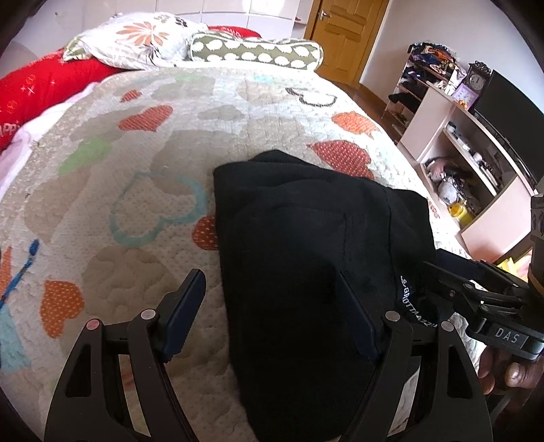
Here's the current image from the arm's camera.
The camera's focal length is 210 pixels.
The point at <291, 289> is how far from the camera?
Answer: 11.2 centimeters, roughly.
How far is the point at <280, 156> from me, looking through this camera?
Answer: About 19.9 centimeters.
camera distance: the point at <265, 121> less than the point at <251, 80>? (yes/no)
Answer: Yes.
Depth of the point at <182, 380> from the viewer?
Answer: About 9.8 centimeters from the camera.
